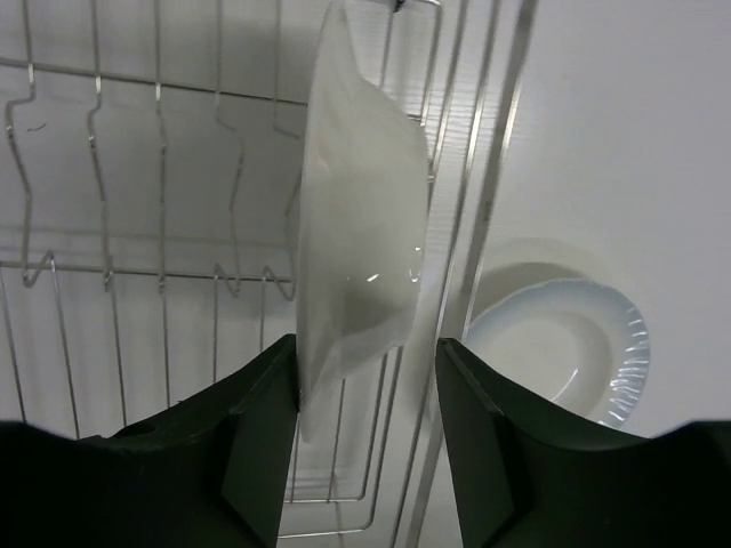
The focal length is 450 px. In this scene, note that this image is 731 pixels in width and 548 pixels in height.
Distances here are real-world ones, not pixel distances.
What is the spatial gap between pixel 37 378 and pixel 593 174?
1.377 feet

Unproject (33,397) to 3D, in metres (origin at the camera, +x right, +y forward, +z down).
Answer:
(-0.240, 0.313, 0.083)

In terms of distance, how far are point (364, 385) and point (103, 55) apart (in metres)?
0.275

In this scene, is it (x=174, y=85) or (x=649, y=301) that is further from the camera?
(x=649, y=301)

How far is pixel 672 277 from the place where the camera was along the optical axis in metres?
0.371

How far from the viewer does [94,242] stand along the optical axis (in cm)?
28.2

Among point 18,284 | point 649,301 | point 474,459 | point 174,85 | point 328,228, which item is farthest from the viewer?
point 649,301

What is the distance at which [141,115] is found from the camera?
0.858 feet

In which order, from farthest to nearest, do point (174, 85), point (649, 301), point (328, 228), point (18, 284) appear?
1. point (649, 301)
2. point (18, 284)
3. point (174, 85)
4. point (328, 228)

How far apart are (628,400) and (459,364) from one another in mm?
345

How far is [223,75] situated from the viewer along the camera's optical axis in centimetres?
26.1

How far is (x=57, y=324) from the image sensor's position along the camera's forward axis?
298 millimetres

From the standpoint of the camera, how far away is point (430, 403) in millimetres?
373

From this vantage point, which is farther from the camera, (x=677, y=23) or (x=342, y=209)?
(x=677, y=23)

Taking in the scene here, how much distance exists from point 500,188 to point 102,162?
0.257 m

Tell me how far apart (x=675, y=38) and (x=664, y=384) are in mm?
293

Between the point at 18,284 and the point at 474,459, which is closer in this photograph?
the point at 474,459

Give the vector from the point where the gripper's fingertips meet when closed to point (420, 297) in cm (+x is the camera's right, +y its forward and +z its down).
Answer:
(3.8, 18.6, -0.8)

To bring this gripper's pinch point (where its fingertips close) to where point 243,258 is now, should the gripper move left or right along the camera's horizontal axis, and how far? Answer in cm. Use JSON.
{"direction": "left", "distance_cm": 8.5}

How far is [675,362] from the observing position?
16.05 inches

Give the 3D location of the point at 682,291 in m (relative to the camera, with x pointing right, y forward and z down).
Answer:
(0.263, 0.379, 0.010)

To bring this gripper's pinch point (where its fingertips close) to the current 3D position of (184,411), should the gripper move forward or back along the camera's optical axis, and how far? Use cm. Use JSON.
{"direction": "back", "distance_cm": 6.5}

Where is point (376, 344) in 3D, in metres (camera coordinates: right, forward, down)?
(0.001, 0.147, 0.021)

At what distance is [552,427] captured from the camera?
74 millimetres

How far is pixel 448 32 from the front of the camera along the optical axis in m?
0.273

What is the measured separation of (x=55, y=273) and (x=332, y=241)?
25.2 cm

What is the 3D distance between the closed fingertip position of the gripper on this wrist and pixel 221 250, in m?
0.184
